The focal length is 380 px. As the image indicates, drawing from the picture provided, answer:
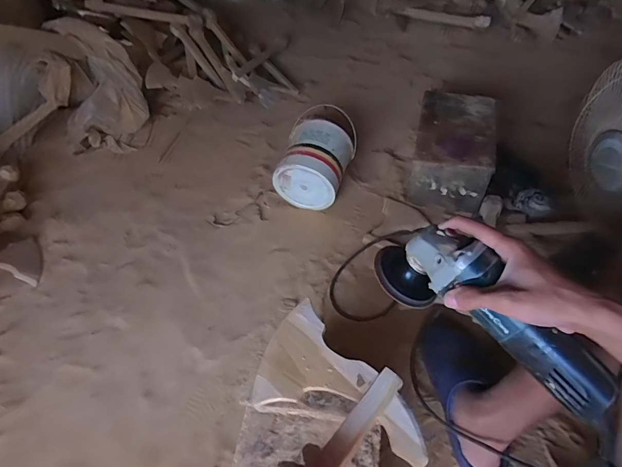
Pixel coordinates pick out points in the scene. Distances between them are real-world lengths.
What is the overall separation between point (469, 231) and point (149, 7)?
4.566 feet

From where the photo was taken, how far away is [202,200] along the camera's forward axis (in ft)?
3.75

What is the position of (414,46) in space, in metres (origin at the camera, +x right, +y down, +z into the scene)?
(0.409, -0.743, 1.519)

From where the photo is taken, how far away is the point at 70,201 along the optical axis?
1138mm

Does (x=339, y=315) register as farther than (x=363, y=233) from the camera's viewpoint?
No

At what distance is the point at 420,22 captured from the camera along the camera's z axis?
151.3 cm

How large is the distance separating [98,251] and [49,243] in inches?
5.67

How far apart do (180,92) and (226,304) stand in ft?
2.71

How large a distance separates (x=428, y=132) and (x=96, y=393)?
1.01 meters

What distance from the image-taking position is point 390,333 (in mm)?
871

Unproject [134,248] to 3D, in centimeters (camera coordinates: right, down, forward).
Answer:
(-48.3, 4.0, 104.7)

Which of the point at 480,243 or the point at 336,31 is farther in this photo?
the point at 336,31

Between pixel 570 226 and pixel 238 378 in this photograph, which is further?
pixel 570 226

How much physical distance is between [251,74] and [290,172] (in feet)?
1.70

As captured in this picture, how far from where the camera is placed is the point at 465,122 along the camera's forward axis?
1017 millimetres

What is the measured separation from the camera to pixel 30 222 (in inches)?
42.88

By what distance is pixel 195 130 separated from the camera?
1324mm

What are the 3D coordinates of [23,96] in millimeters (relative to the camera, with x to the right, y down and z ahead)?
(-888, -421, 1182)

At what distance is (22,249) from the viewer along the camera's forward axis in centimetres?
100.5

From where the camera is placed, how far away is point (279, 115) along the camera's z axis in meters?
1.39

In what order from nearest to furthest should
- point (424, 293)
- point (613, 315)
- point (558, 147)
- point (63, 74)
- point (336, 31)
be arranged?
point (613, 315)
point (424, 293)
point (63, 74)
point (558, 147)
point (336, 31)

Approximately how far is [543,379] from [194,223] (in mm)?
913

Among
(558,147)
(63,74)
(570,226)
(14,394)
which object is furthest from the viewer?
(558,147)
